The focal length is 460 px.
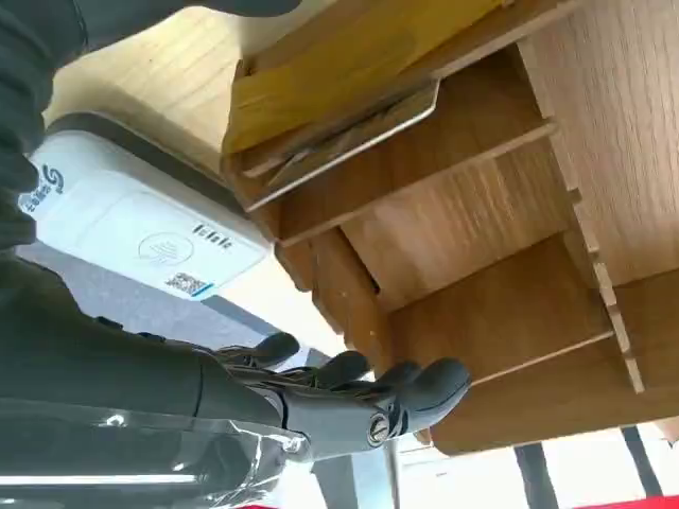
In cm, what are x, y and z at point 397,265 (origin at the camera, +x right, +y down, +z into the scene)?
(2.8, 0.6, 22.4)

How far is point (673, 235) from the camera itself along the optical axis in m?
0.197

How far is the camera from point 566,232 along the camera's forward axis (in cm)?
19.9

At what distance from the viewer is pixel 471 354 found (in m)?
0.203

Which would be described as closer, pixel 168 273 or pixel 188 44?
pixel 188 44

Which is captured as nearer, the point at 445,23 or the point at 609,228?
the point at 445,23

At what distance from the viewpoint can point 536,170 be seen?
18.6 cm

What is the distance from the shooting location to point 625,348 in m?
0.172

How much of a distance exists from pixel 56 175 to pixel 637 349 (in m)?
0.270

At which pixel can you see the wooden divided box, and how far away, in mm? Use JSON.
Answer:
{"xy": [489, 244], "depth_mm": 210}

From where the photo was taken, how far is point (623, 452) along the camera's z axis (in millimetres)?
2981

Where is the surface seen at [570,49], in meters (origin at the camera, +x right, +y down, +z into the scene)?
(0.080, -0.071, 0.158)

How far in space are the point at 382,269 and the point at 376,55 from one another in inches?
4.24

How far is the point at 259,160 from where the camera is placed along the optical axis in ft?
0.507

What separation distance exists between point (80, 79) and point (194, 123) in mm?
50

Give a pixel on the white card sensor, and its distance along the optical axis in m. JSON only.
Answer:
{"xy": [134, 227], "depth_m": 0.237}

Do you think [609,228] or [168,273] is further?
[168,273]

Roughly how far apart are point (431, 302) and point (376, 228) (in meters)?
0.050

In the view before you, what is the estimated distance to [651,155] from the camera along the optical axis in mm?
177

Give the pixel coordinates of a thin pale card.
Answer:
(363, 132)
